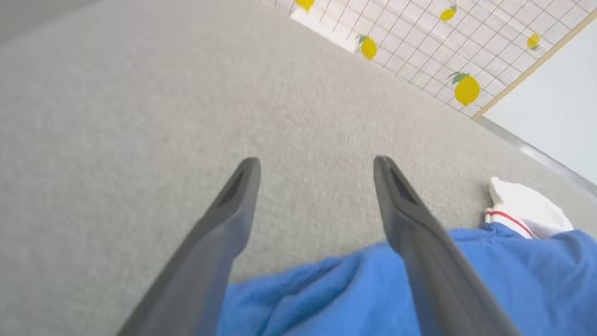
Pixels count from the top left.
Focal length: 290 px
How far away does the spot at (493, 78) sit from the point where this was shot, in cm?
83.1 centimeters
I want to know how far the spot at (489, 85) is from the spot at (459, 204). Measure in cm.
74.9 centimeters
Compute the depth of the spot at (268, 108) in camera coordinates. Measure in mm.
279 millimeters
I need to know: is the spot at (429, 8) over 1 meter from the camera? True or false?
false
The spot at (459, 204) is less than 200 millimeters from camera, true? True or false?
false
